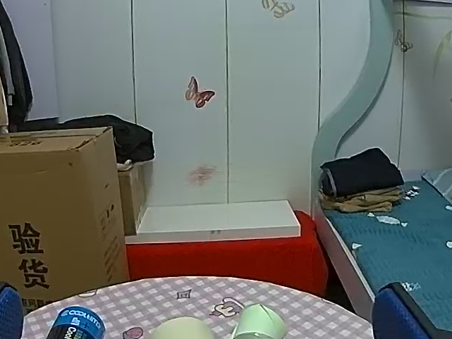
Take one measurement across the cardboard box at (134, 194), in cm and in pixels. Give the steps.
Physical size ≈ 28.1 cm
Endpoints: (134, 163), (134, 235)
Apparent size = 235 - 163 = 72 px
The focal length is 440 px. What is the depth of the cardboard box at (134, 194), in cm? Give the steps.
Depth = focal length * physical size / apparent size = 440 * 28.1 / 72 = 171.7 cm
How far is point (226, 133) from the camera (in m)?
1.874
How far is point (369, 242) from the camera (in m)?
1.377
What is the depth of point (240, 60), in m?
1.794
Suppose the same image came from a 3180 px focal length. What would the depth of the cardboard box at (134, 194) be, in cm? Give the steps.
Depth = focal length * physical size / apparent size = 3180 * 28.1 / 72 = 1241.1 cm
